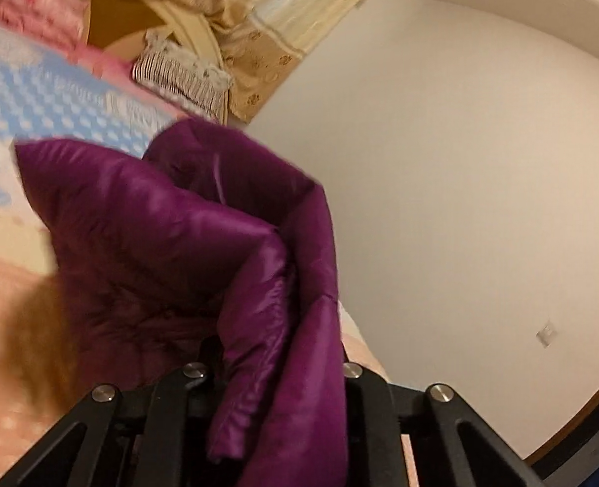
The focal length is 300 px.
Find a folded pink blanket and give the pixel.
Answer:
(30, 11)

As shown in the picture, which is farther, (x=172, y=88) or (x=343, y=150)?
(x=343, y=150)

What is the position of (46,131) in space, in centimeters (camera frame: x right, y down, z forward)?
(-46.8, -20.8, 39.0)

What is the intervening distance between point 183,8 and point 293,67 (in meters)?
0.839

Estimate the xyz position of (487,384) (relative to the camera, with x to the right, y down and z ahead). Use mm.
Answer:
(880, 648, 1088)

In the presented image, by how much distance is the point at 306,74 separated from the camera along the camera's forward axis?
6.288 ft

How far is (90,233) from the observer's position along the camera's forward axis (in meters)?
0.104

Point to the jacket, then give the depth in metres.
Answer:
(148, 238), 0.099 metres

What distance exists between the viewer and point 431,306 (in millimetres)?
1391

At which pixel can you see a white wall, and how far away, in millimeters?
(489, 189), 1364 millimeters

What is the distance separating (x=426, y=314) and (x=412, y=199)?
0.649 m

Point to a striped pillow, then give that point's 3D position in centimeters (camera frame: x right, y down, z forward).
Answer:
[183, 78], at (-58.4, -85.4, 131.5)

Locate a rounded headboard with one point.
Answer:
(129,16)

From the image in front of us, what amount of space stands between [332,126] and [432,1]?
1642 millimetres

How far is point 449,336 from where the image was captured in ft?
4.226

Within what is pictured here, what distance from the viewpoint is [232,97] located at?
1.735 meters

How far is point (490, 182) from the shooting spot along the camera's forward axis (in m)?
1.367

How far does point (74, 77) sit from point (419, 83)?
204.3cm

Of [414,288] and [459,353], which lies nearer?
[459,353]

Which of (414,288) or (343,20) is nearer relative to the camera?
(414,288)

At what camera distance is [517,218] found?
1.228 metres

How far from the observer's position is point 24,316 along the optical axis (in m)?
0.189
